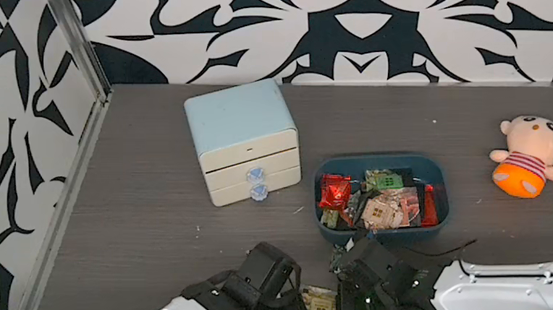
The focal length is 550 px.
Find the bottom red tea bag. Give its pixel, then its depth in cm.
(429, 220), 98.5 cm
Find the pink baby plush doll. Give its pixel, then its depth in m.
(536, 145), 1.025 m
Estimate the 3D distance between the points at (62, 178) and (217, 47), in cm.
41.6
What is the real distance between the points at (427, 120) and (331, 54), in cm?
25.3
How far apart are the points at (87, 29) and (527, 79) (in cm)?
96.8
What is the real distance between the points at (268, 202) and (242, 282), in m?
0.340
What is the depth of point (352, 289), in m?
0.815
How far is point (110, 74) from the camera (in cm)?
124.2
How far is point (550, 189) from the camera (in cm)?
100.8
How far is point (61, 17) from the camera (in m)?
1.092
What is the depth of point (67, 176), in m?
1.136
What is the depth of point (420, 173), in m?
1.030
